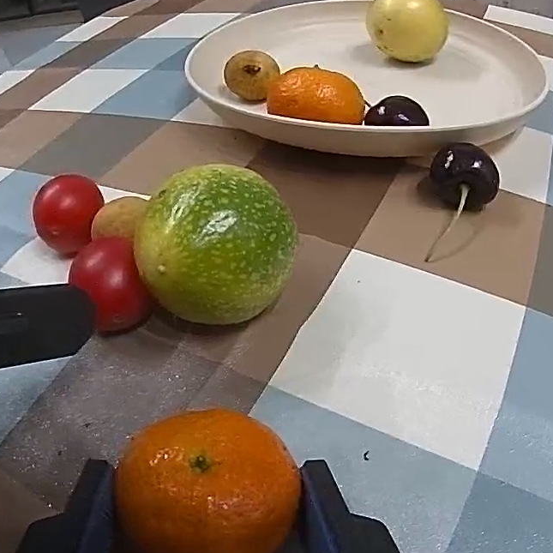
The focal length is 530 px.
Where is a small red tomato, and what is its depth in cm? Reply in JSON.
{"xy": [101, 270], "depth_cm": 18.0}
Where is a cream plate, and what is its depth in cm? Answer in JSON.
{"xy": [487, 81], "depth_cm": 27.5}
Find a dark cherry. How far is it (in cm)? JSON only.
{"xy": [401, 111], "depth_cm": 22.0}
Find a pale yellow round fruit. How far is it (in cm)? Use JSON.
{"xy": [405, 22], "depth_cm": 27.3}
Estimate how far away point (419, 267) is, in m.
0.193
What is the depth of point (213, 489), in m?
0.110
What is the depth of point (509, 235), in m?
0.195
